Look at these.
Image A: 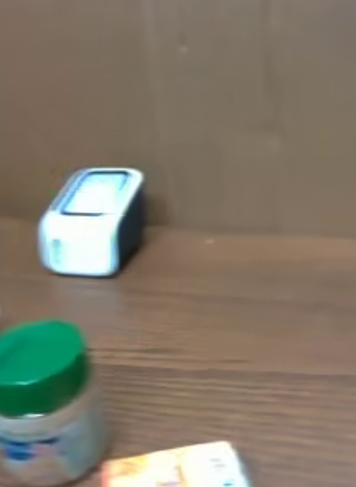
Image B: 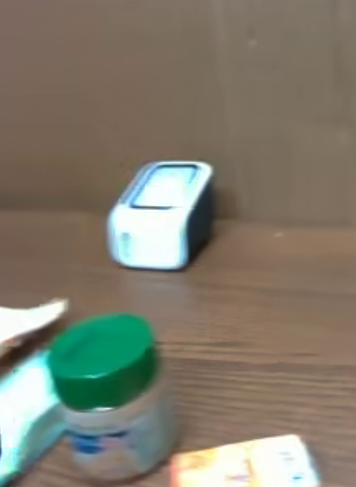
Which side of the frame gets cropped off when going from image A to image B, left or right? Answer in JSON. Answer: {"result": "right"}
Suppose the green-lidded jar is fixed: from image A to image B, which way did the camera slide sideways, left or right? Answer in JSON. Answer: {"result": "left"}
